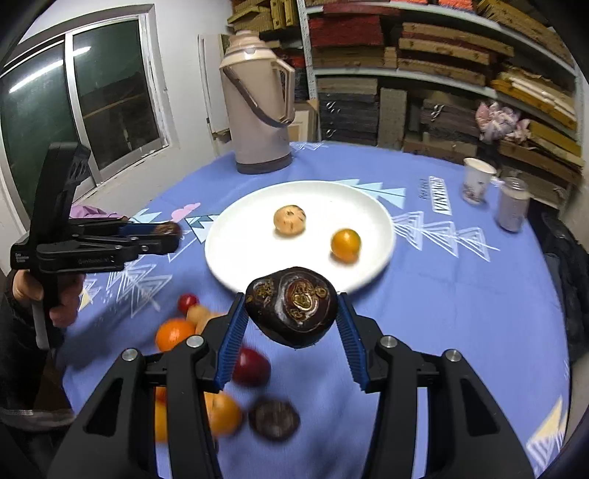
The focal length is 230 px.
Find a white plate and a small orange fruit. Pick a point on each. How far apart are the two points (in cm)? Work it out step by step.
White plate: at (244, 248), depth ≈ 32.3 cm
Small orange fruit: at (346, 243), depth ≈ 25.9 cm
Gap in the image plane ≈ 13.3 cm
Depth gap = 32.3 − 25.9 = 6.4 cm
Straight-line distance = √(gap in the image plane² + depth gap²) = √(13.3² + 6.4²) = 14.8 cm
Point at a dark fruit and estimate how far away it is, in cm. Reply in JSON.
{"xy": [252, 370], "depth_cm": 16.3}
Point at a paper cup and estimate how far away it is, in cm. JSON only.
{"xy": [479, 172], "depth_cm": 31.3}
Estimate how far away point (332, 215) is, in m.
0.36
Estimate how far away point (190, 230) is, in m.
0.39
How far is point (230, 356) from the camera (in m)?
0.08
